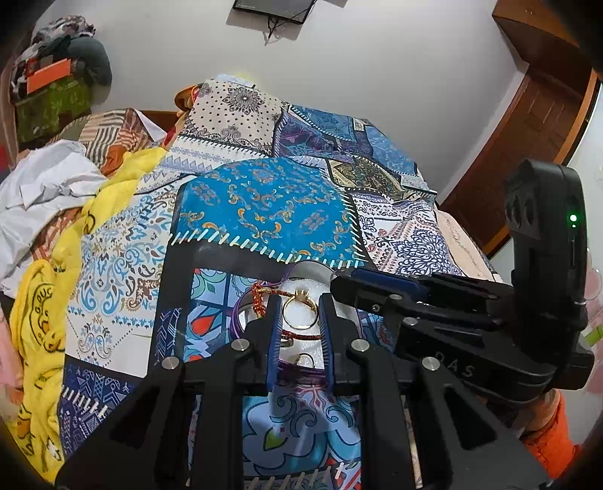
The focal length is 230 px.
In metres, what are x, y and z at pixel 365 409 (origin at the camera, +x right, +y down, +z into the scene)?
(0.019, 0.049, 0.053)

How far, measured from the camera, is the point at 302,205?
28.6cm

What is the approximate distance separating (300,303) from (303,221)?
0.390 ft

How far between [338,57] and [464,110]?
46.70 inches

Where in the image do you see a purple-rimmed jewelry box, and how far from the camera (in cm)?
(236, 320), 13.7 cm

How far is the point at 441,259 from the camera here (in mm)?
253

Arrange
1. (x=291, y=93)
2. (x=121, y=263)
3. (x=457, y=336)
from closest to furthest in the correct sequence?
(x=457, y=336)
(x=121, y=263)
(x=291, y=93)

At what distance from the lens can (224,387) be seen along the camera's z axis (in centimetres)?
5.7

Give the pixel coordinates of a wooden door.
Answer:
(535, 113)

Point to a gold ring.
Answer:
(300,313)

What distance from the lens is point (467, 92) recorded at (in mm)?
1214

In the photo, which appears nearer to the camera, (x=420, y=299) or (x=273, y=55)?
(x=420, y=299)

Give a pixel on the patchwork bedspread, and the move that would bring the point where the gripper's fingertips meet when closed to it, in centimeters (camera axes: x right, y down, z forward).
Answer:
(264, 204), offset (-4.4, -8.1, 13.8)

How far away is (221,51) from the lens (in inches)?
35.77

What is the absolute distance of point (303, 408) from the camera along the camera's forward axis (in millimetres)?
135

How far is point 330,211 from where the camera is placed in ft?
0.971

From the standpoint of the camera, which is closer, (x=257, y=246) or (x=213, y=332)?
(x=213, y=332)

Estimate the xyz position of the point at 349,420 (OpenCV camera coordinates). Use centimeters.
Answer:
(3.6, 13.3, 13.4)

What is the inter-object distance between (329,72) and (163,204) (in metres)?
1.395

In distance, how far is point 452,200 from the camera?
6.354 ft

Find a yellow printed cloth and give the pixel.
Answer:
[42, 320]

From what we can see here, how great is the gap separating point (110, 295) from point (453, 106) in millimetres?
2154
